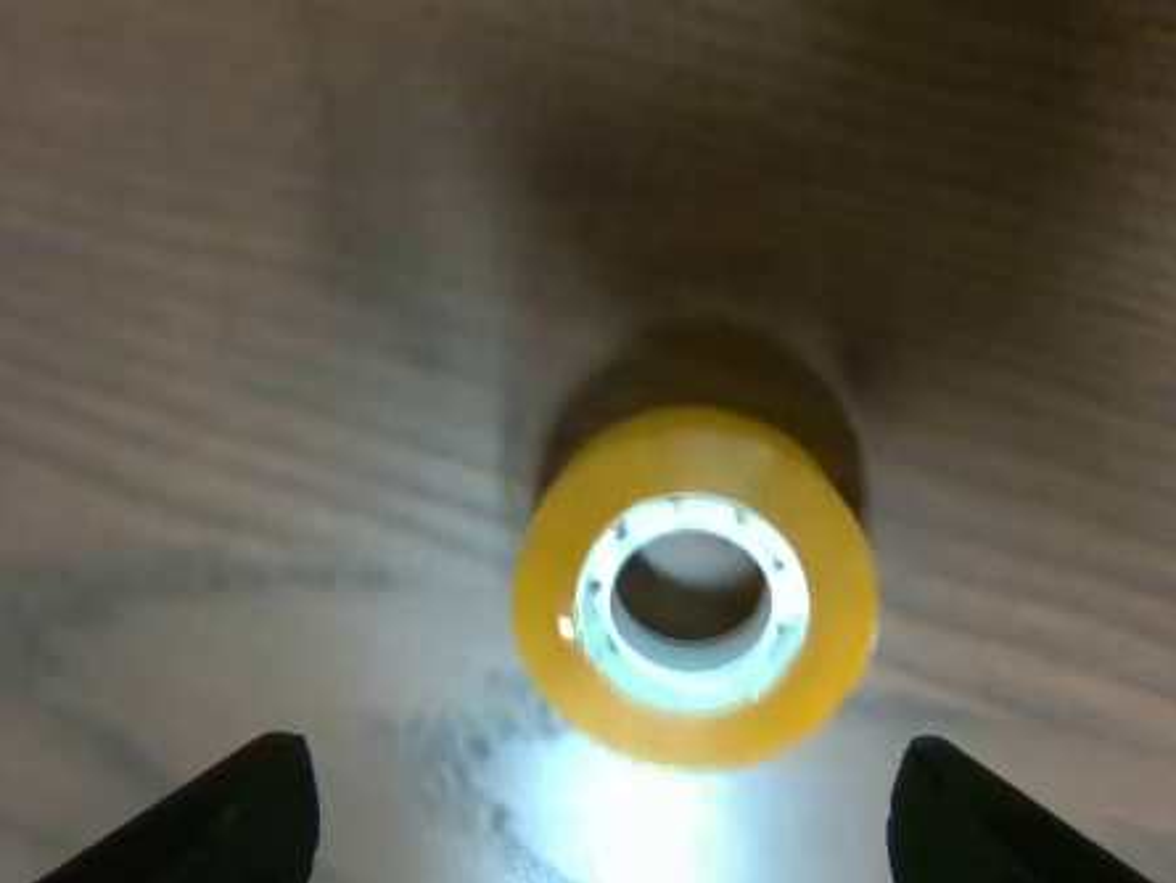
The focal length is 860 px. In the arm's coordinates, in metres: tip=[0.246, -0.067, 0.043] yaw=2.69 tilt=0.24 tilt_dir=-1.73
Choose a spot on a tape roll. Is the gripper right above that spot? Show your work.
Tape roll: at (691, 701)
Spot straight below the gripper: (608, 636)
Offset right in the picture ≈ 0.013 m
Offset up in the picture ≈ -0.010 m
Picture right, in the arm's axes = (cos(yaw), sin(yaw)) = (cos(2.69), sin(2.69)) = (-0.900, 0.436)
Picture up, in the arm's axes = (-sin(yaw), cos(yaw)) = (-0.436, -0.900)
Move = offset right × picture right + offset up × picture up = 0.013 × (-0.900, 0.436) + (-0.010) × (-0.436, -0.900) = (-0.007, 0.015) m
New position = tip + move = (0.246, -0.067) + (-0.007, 0.015) = (0.239, -0.052) m
Length of the move = √((-0.007)² + 0.015²) = 0.017 m
Lined up (within 0.02 m)? 0.017 < 0.02, so yes
